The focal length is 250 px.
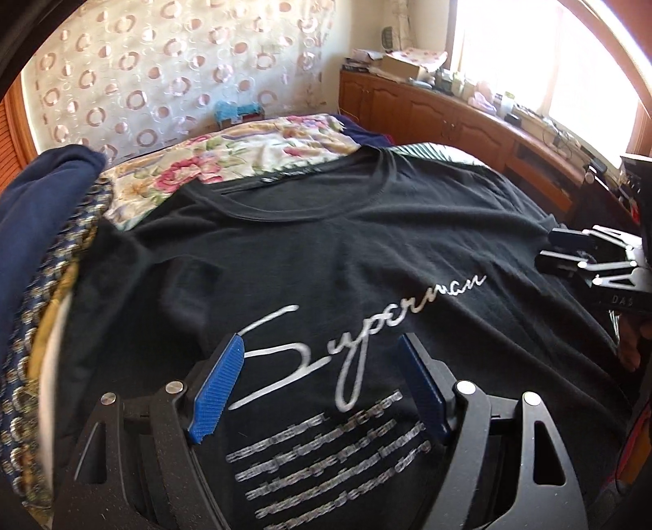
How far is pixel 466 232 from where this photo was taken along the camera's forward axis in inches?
7.38

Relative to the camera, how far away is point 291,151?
805mm

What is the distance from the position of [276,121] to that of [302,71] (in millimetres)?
834

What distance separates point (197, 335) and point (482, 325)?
0.522ft

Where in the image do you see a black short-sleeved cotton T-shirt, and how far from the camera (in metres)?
[367,228], 0.181 metres

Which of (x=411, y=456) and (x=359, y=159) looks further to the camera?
(x=359, y=159)

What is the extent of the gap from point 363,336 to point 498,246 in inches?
6.10

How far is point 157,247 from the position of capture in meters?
0.160

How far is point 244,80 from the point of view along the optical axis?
1.268 m

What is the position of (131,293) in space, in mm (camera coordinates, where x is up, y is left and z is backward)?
(-12, 121, -129)

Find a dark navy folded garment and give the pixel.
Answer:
[37,192]

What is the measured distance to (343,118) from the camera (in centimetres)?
111.1

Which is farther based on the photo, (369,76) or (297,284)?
(369,76)

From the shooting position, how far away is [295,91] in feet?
4.769

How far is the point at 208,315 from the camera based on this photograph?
13.0 cm

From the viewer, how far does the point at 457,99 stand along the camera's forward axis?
98.9cm

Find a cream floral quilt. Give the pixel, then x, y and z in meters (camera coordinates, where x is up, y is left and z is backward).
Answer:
(253,147), at (0.469, 0.244, -0.825)

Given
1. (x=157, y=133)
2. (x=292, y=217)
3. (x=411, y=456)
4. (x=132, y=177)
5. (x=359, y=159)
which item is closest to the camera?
(x=411, y=456)

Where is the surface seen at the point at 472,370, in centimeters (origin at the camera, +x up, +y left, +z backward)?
(-5.3, -8.4, -11.3)

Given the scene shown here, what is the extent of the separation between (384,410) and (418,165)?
254mm
